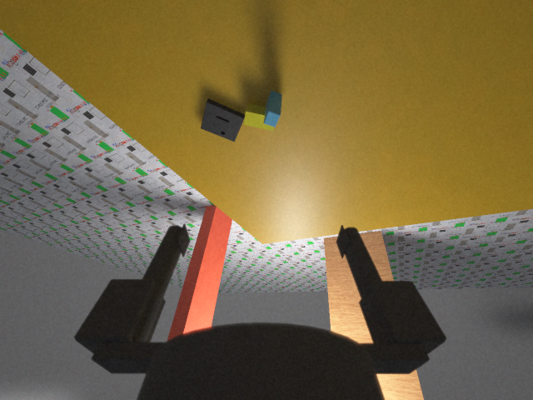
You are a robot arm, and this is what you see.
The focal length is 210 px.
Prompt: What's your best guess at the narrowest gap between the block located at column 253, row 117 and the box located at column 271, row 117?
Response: 0.6 centimetres

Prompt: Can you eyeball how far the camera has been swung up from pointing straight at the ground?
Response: 55°

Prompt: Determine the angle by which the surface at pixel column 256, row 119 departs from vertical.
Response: 90°

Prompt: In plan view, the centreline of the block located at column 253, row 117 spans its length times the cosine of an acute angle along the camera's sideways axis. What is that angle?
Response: 11°

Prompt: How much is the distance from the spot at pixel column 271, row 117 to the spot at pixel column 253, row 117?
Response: 5.1 centimetres

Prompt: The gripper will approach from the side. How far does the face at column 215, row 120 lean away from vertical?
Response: 88°

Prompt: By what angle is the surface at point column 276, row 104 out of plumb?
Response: 0°

